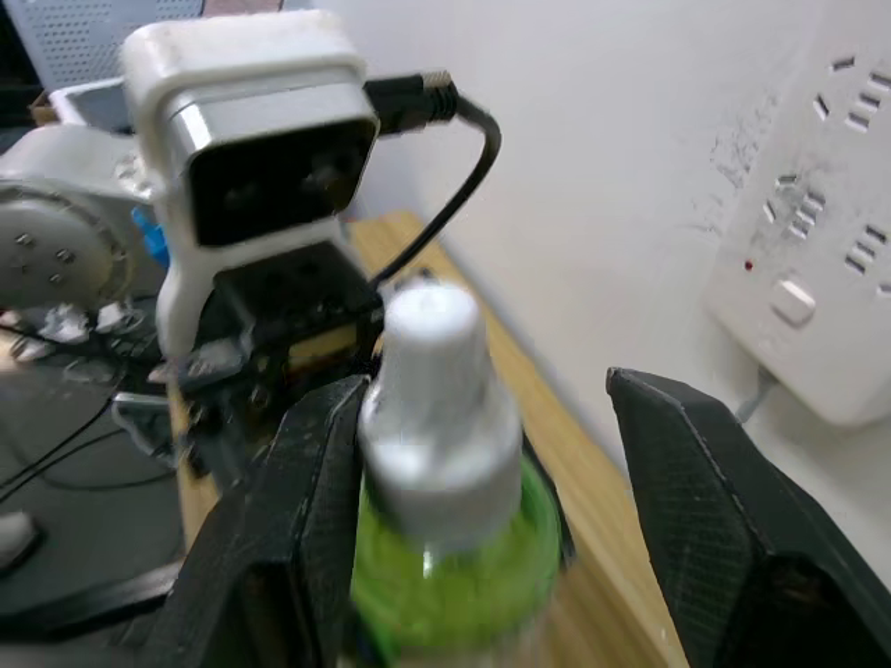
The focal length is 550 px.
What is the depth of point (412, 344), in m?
0.073
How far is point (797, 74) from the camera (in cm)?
17.4
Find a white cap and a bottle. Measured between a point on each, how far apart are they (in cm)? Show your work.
White cap: at (440, 432), depth ≈ 8.0 cm
Bottle: at (455, 569), depth ≈ 9.8 cm
Difference across the image ≈ 2.8 cm
Depth difference = 9.8 - 8.0 = 1.8 cm
Total distance = √(difference across the image² + depth difference²) = √(2.8² + 1.8²) = 3.3 cm
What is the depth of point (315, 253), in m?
0.151
